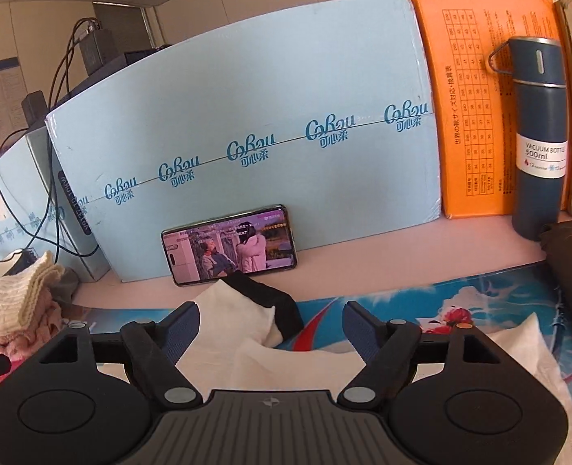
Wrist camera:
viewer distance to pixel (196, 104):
0.30 m
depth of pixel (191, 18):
3.29 m
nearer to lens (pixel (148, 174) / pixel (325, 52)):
pixel (325, 52)
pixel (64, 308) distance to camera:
0.38 m
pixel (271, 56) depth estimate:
0.28 m
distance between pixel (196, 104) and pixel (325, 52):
0.15 m
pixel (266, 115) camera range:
0.31 m
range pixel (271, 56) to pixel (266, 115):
0.06 m
